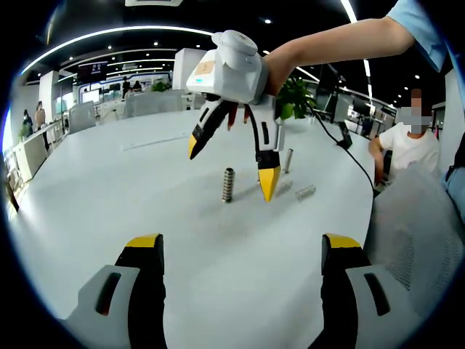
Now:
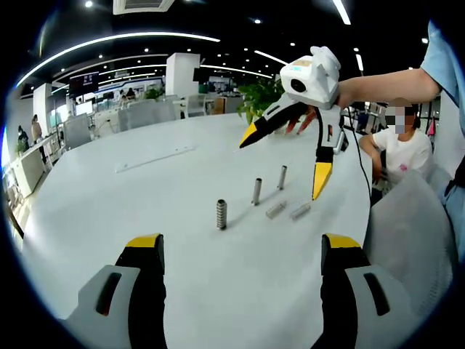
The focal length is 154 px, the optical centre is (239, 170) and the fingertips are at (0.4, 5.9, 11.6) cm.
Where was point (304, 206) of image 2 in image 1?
[309, 188]
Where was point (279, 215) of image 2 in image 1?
[285, 193]
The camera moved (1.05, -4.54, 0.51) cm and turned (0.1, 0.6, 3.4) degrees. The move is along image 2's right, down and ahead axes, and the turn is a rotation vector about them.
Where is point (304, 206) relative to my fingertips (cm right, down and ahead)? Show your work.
Same point in image 1: (309, 188)
Lens distortion: too large to triangulate
Estimated depth ≈ 28.5 cm
Right of the camera ≈ 12.9 cm
Down from the camera ≈ 7.3 cm
From the fingertips = (right, down, depth) − fingertips = (12.9, 7.3, 28.5) − (0.4, 5.9, 11.6) = (12.5, 1.4, 16.9) cm
Between the fingers? no
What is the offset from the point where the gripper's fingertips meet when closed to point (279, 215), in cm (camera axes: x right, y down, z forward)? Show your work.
Same point in image 1: (285, 193)
Lens distortion: small
With the camera's turn undone = (285, 193) rotated by (-0.1, -0.6, -3.4) degrees = (285, 190)
Shift in y = 190 − 215 = -25 px
Pixels from centre = 190 − 170 = 20 px
Depth = (focal length × move down − pixels from centre × move ahead) ÷ shift = (154 × (-4.54) − 20 × 0.51) ÷ (-25) = (-699.16 − 10.2) ÷ (-25) = -709.36 ÷ (-25) = 28.4 cm
Right of the camera ≈ 7.7 cm
Down from the camera ≈ 8.7 cm
From the fingertips = (right, down, depth) − fingertips = (7.7, 8.7, 28.4) − (0.4, 5.9, 11.6) = (7.3, 2.8, 16.8) cm
Between the fingers? no
